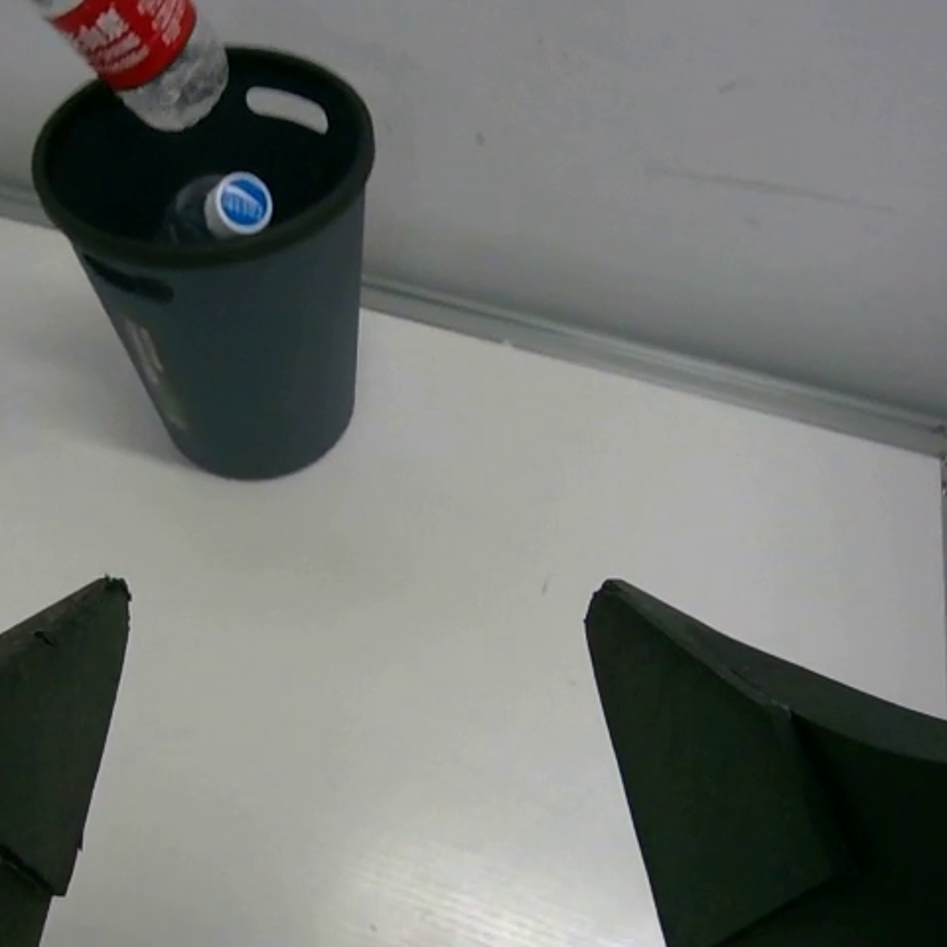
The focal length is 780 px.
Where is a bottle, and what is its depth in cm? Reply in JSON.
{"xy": [219, 206], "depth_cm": 40.7}
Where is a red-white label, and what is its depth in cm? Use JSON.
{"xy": [131, 40], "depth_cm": 38.0}
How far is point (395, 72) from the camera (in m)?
0.597
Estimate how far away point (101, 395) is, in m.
0.655
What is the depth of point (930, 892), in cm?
6.2
